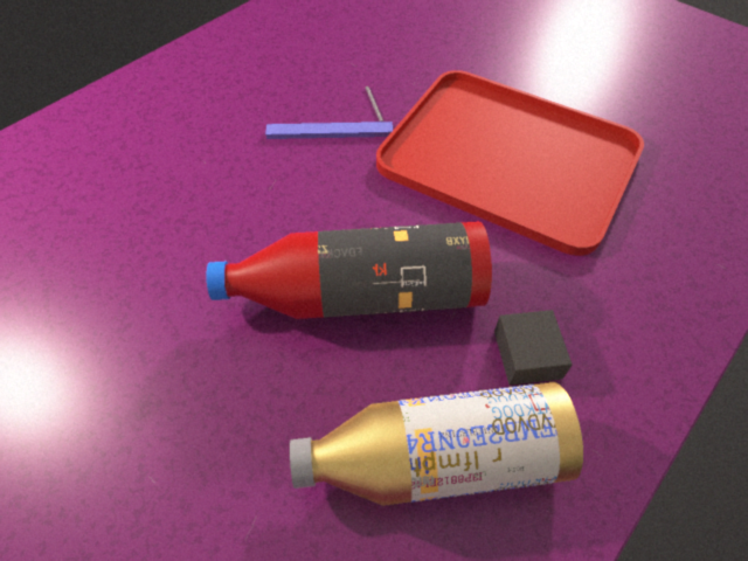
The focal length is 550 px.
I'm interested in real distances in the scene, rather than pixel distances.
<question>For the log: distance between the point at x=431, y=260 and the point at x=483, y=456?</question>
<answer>5.7 inches</answer>
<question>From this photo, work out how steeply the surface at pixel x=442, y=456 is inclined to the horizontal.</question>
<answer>29°</answer>
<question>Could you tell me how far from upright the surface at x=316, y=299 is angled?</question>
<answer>20°</answer>
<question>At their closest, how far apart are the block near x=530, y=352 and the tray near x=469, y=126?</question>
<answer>3.2 inches</answer>
